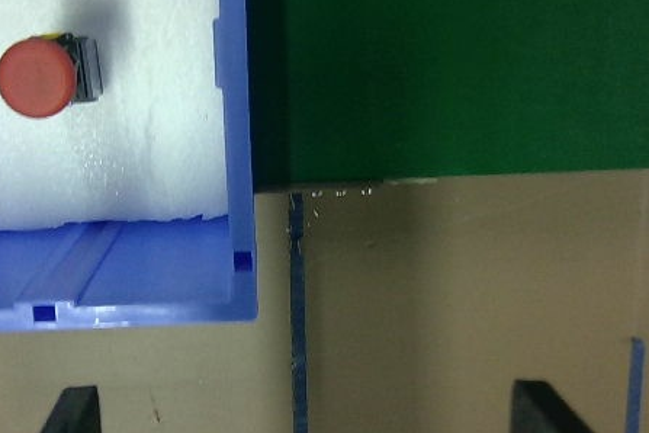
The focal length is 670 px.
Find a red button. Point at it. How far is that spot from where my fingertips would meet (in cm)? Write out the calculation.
Where the fingertips would meet: at (300, 399), depth: about 16.0 cm
Red button: at (35, 74), depth: about 32.6 cm
Ahead = object depth - fingertip depth = 32.6 - 16.0 = 16.6 cm
Right of the fingertips: about -11.5 cm
Down from the fingertips: about -9.8 cm
Straight-line distance = sqrt(ahead^2 + right^2 + down^2) = sqrt(16.6^2 + (-11.5)^2 + (-9.8)^2) = 22.4 cm
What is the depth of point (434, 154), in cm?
37.5
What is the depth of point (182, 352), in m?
0.478
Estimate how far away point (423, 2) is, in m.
0.360
